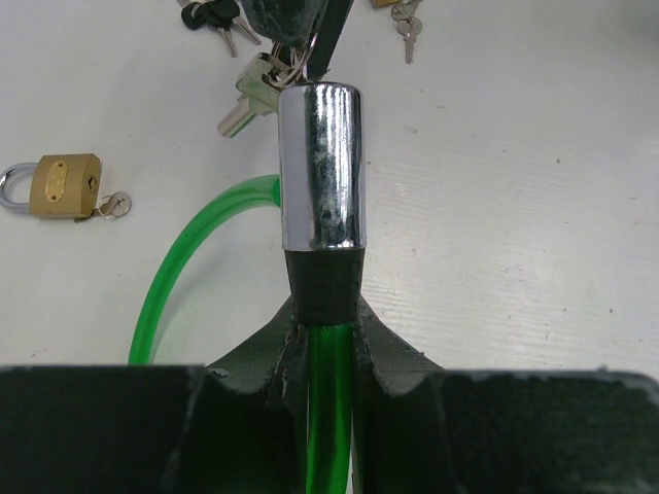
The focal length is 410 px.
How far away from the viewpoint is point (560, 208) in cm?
27.9

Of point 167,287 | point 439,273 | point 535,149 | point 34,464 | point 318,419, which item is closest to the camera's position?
point 34,464

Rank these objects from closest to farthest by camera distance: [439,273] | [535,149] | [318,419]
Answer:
[318,419] → [439,273] → [535,149]

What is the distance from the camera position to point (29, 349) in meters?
0.271

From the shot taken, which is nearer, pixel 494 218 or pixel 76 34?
pixel 494 218

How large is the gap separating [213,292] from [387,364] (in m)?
0.215

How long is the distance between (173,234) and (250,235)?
56 mm

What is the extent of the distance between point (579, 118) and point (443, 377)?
13.22 inches

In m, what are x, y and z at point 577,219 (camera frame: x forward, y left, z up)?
(0.276, -0.171, 0.022)

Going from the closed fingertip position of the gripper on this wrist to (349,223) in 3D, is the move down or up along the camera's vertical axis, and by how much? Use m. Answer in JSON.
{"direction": "up", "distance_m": 0.025}

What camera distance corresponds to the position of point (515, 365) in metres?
0.252

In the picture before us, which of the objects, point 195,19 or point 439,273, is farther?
point 195,19

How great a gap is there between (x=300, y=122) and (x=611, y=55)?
337 mm

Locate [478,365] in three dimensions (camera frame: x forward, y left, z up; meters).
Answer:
(0.253, -0.093, -0.072)

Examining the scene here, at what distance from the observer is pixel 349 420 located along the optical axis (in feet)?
0.334

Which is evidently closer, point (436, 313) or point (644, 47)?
point (436, 313)

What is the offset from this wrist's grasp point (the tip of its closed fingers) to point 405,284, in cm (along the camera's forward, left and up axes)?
(12.0, -5.0, -0.4)

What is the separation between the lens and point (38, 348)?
10.67 inches

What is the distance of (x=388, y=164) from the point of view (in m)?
0.295

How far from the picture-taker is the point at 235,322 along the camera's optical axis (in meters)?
0.269

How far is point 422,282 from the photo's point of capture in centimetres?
27.0

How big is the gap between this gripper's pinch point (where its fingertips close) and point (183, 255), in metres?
0.118

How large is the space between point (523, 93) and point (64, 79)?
371 millimetres

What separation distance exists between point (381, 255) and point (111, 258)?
191 mm

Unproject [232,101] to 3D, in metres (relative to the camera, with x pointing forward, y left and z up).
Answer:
(0.317, 0.077, 0.118)

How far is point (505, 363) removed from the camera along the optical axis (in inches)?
9.94

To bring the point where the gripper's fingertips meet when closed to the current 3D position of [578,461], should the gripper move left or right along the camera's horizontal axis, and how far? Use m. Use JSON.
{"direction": "right", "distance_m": 0.018}
